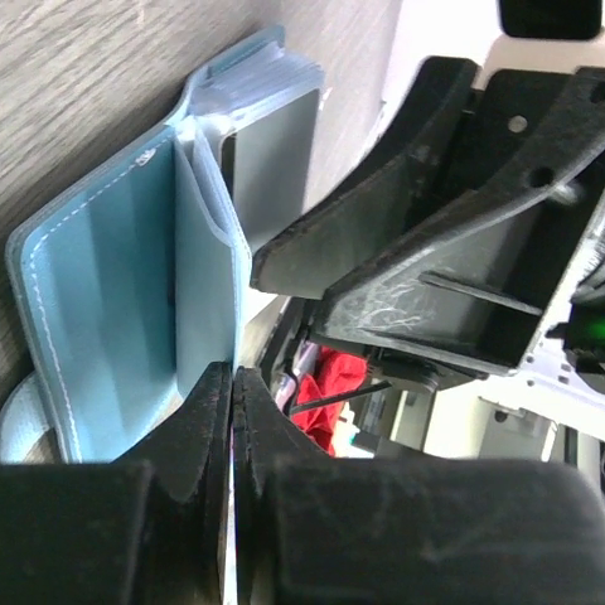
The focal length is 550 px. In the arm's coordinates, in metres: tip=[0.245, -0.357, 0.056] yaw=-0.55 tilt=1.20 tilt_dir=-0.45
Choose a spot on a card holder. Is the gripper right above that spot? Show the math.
Card holder: at (129, 257)
Where the gripper would land: (131, 341)
Error right in the image ≈ 0.006 m
Error up in the image ≈ 0.026 m
Image right, in the arm's axes = (cos(yaw), sin(yaw)) = (cos(-0.55), sin(-0.55)) = (0.853, -0.523)
Image up, in the arm's axes = (-sin(yaw), cos(yaw)) = (0.523, 0.853)
Move = error right × image right + error up × image up = 0.006 × (0.853, -0.523) + 0.026 × (0.523, 0.853) = (0.019, 0.019) m
Target = tip + move = (0.245, -0.357) + (0.019, 0.019) = (0.264, -0.338) m
Length of the move = √(0.019² + 0.019²) = 0.027 m
Lined up (within 0.02 m)? 0.027 ≥ 0.02, so no
